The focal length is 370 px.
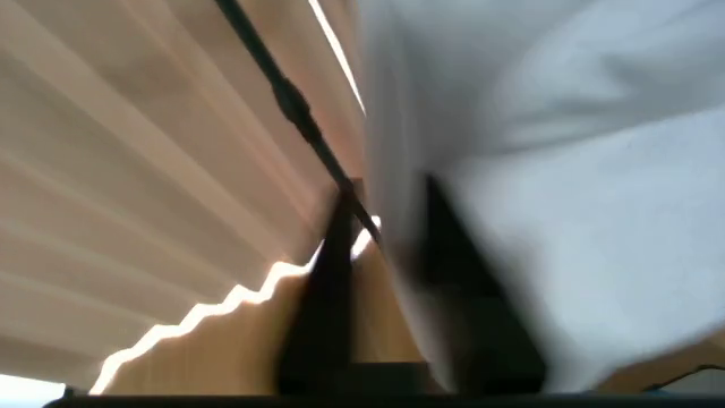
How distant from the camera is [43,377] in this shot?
1188 mm

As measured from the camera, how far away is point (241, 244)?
1.144m

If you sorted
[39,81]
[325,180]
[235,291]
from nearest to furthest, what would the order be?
[39,81] < [325,180] < [235,291]

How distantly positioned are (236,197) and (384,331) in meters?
0.561

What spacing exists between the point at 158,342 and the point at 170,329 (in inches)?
2.74

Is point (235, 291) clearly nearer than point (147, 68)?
No

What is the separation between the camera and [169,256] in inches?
41.75

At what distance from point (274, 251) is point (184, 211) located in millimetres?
328

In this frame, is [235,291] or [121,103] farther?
[235,291]

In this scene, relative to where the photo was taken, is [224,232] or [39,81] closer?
[39,81]

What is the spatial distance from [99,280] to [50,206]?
0.319m

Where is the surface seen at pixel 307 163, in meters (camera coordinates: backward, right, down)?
(-0.963, -0.130, -0.102)

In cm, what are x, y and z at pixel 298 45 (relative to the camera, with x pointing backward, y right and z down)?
(-71.8, -11.4, -30.5)

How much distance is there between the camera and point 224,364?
1230mm

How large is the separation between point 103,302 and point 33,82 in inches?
29.09

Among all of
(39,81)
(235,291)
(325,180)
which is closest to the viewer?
(39,81)

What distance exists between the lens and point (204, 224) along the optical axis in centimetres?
102.4

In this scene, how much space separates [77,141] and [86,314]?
68.7 centimetres

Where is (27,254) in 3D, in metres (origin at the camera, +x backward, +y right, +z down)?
(-0.894, -0.799, 0.126)

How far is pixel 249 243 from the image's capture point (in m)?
1.150

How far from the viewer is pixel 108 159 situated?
0.785m

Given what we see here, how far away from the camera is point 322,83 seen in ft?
2.604

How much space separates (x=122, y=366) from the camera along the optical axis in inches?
53.87
